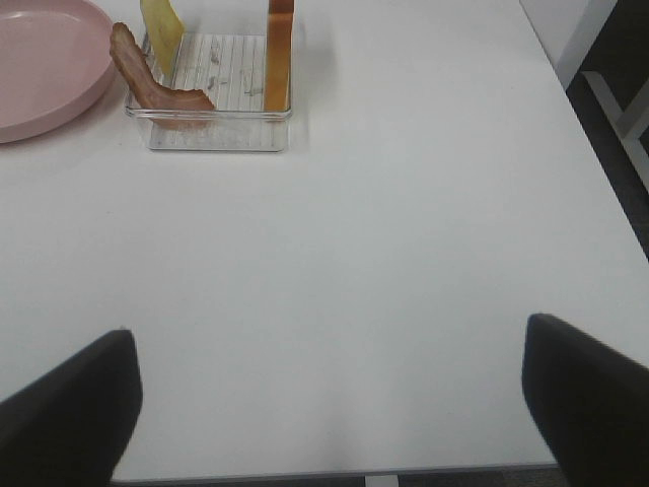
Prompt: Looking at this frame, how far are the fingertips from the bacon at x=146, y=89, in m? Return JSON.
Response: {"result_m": 0.367}

